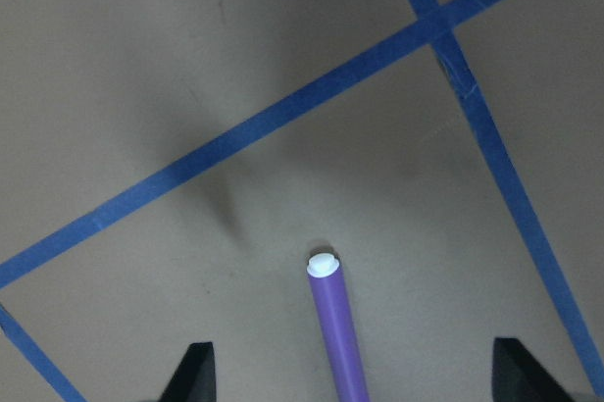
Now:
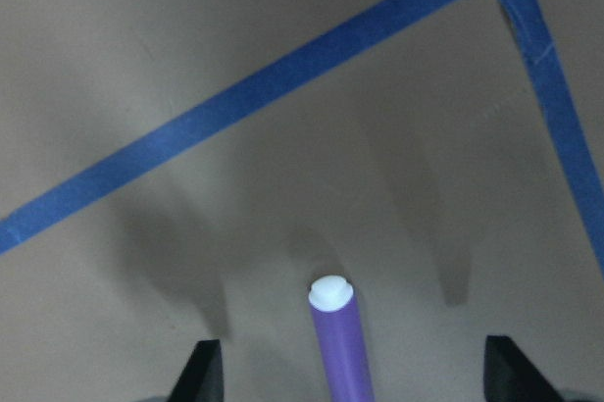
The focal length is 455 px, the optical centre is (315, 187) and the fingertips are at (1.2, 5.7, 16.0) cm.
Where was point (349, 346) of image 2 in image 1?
[337, 305]
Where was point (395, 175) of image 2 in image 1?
[368, 178]
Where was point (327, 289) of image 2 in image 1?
[321, 262]
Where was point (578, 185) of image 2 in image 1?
[505, 185]
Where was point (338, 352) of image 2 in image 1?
[329, 309]
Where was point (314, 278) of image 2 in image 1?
[311, 255]
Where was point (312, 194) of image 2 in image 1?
[308, 192]
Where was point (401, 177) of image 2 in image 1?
[373, 179]
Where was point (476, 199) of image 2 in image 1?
[429, 195]
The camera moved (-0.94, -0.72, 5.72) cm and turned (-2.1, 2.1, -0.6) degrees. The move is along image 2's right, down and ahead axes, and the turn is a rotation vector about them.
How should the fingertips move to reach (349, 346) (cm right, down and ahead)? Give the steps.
Match in image 1: (337, 305)
Lens distortion: small
Corrected for the turn = (337, 305) rotated by (2.1, -2.1, 0.6) degrees = (319, 287)
Parallax in y = 287 - 346 = -59 px
Pixels from centre = 287 - 187 = 100 px
Depth = (focal length * move down - pixels from centre * move ahead) / parallax = (455 * (-0.72) - 100 * 5.72) / (-59) = (-327.6 - 572) / (-59) = -899.6 / (-59) = 15.2 cm
Right of the camera = (x - centre x) * depth / focal length = (349 - 315) * 15.2 / 455 = 1.1 cm
Down from the camera = (y - centre y) * depth / focal length = (346 - 187) * 15.2 / 455 = 5.3 cm
From the fingertips = (right, down, depth) - fingertips = (1.1, 5.3, 15.2) - (1.2, 5.7, 16.0) = (-0.1, -0.4, -0.8) cm
Is that point where the fingertips would close? yes
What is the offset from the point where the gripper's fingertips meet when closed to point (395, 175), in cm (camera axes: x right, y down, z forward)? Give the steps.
Match in image 1: (368, 178)
Lens distortion: small
Corrected for the turn = (368, 178) rotated by (2.1, -2.1, 0.6) degrees = (351, 162)
Parallax in x = 351 - 395 = -44 px
Pixels from centre = 351 - 315 = 36 px
Depth = (focal length * move right - pixels from centre * move ahead) / parallax = (455 * (-0.94) - 36 * 5.72) / (-44) = (-427.7 - 205.92) / (-44) = -633.62 / (-44) = 14.4 cm
Right of the camera = (x - centre x) * depth / focal length = (395 - 315) * 14.4 / 455 = 2.5 cm
Down from the camera = (y - centre y) * depth / focal length = (175 - 187) * 14.4 / 455 = -0.4 cm
From the fingertips = (right, down, depth) - fingertips = (2.5, -0.4, 14.4) - (1.2, 5.7, 16.0) = (1.3, -6.1, -1.6) cm
Is that point where the fingertips would close? no
